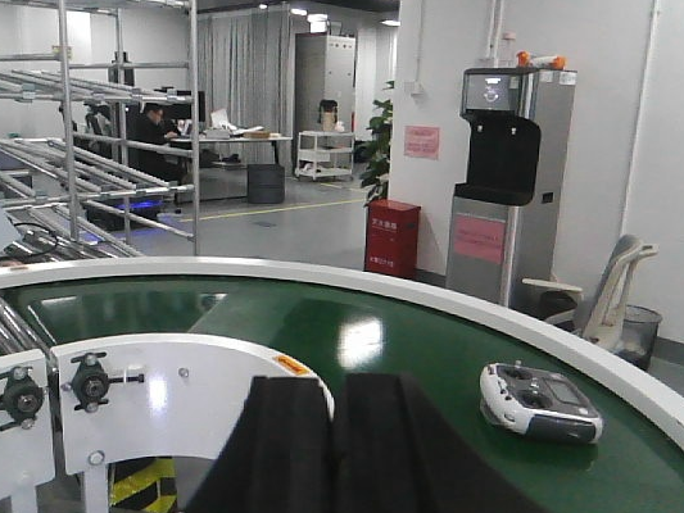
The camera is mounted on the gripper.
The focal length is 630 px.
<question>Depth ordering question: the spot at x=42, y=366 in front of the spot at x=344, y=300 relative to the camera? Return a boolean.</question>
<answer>true</answer>
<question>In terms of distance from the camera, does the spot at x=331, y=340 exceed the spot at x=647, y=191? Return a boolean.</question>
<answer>false</answer>
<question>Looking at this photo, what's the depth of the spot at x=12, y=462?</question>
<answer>about 1.03 meters</answer>
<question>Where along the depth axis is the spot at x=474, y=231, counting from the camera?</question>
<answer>about 3.16 meters</answer>
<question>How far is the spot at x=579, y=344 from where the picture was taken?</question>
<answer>about 1.20 meters</answer>
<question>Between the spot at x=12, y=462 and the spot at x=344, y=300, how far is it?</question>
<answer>about 0.74 meters</answer>
